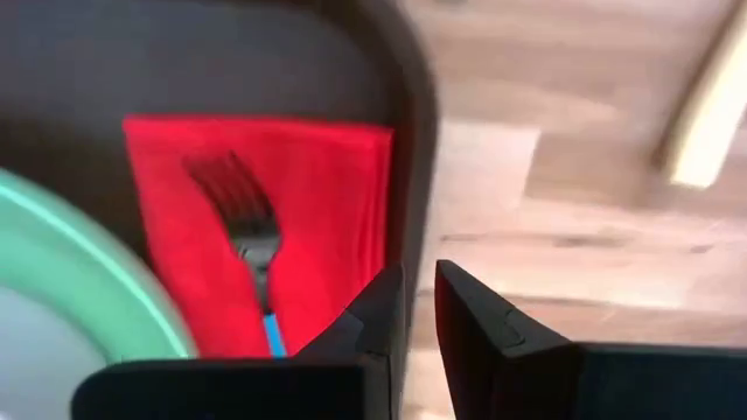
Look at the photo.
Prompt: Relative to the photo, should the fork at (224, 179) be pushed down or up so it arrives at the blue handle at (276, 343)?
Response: Down

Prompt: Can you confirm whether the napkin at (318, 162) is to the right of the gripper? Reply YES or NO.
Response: NO

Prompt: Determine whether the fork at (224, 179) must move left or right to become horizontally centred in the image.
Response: Right

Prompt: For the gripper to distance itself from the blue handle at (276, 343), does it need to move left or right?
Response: Right

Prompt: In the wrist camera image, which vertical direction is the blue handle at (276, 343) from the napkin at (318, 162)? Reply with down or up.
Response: Down

